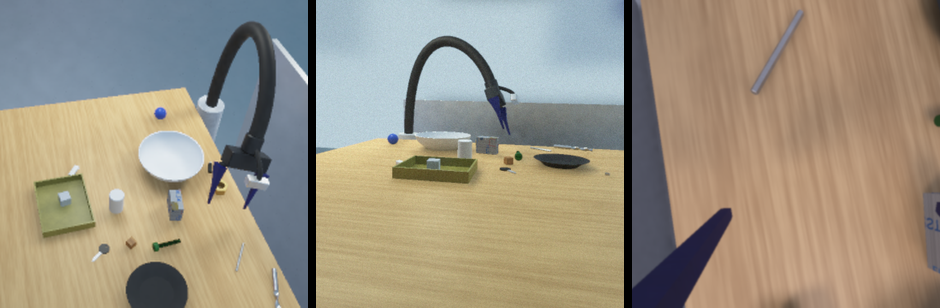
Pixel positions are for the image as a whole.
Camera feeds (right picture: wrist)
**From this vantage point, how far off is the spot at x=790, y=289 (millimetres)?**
153 mm

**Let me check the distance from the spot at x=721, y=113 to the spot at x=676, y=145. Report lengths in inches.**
1.4 in

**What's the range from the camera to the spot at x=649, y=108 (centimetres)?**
99.8 cm

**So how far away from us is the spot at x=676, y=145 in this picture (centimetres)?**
15.4 cm

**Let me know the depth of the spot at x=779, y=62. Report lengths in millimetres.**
174 mm

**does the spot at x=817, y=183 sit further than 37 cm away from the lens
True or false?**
False

